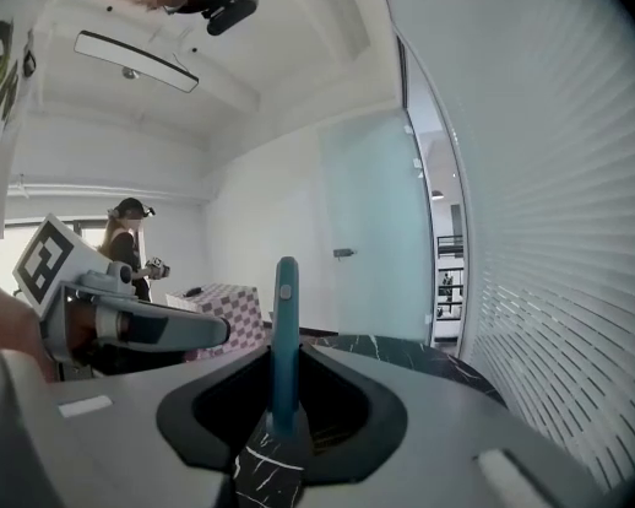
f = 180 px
Input: How far does the camera sit from the surface at (433, 300)? Measure in m.
Output: ~1.63 metres.
Input: Please determine whether the surface at (205, 113) is closer to the camera than the surface at (413, 339).
Output: No.
Input: The surface at (304, 329) is how far from the camera? Measure in m.
Output: ~2.14 metres.
Input: How far back from the lens is the surface at (374, 108)? Measure in m.
Output: ~1.68 metres.
Input: What's the z-distance of the surface at (178, 102) from the camera? Measure in m.
Output: ~1.68 metres.
Input: Along the viewing direction, how far away is the surface at (221, 242)? Measure in m.
Output: ~2.60 metres.
Input: The surface at (433, 300) to the surface at (413, 339), how far? Measure in m.
Output: ~0.45 metres.
